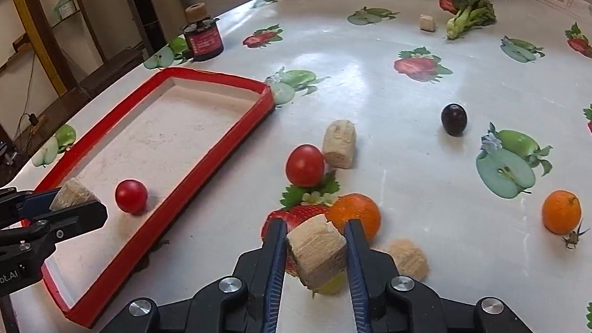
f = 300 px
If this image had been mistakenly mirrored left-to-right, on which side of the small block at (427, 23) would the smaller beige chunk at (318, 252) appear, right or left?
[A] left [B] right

B

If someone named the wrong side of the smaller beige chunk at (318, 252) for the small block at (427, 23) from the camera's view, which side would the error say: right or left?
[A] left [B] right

A

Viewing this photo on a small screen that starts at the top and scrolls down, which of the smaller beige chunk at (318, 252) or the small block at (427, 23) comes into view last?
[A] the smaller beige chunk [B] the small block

A

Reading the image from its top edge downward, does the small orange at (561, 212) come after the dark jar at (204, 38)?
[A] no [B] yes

B

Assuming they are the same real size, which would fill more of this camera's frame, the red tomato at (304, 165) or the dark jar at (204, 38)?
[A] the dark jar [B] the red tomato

B

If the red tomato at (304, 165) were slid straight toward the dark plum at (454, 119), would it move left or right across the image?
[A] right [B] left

A

